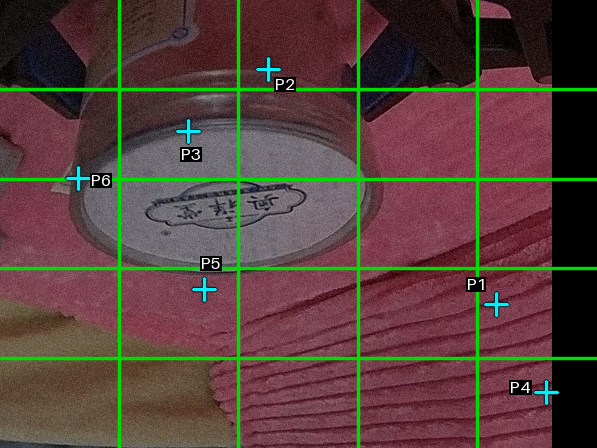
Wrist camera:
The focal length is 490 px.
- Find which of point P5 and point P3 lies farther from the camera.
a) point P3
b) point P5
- b)
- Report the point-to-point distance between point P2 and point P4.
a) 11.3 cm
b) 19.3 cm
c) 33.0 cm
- c)
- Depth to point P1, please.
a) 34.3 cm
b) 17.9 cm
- a)
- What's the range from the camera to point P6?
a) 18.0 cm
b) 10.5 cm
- b)
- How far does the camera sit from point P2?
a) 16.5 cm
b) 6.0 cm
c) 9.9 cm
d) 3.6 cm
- c)
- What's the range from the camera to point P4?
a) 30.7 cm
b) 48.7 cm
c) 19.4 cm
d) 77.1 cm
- a)
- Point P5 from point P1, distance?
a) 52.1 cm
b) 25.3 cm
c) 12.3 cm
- b)
